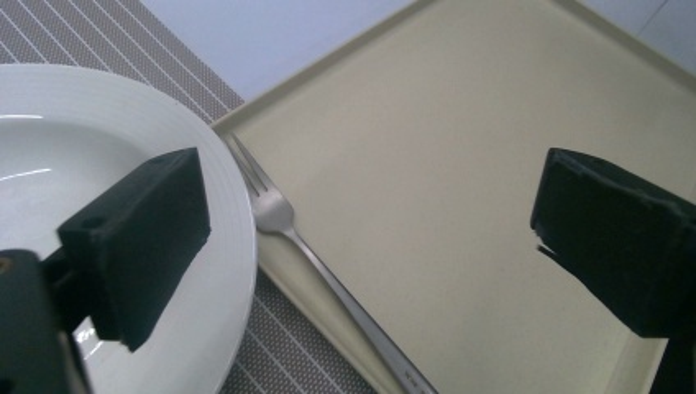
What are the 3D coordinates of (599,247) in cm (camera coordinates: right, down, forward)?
(5.3, 1.0, 7.4)

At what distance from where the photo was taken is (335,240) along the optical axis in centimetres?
19.8

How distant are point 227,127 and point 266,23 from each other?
0.108m

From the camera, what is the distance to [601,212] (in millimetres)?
73

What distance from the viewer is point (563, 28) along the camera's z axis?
330mm

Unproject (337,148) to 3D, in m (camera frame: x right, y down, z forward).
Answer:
(-0.007, -0.031, 0.226)

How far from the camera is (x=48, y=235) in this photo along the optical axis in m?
0.174

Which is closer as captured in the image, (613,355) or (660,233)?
(660,233)

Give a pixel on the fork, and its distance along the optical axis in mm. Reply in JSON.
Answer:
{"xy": [329, 274], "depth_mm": 185}

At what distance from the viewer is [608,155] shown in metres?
0.266

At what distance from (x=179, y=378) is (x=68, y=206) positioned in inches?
4.37

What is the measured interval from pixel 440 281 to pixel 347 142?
0.102 m

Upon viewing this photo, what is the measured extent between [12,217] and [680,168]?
0.434 meters

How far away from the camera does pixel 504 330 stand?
19.2 centimetres

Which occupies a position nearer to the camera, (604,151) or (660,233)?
(660,233)

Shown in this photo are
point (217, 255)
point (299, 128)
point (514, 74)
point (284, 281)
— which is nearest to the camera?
point (217, 255)

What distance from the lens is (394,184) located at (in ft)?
0.726

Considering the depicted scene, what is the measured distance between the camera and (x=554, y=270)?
0.213 m
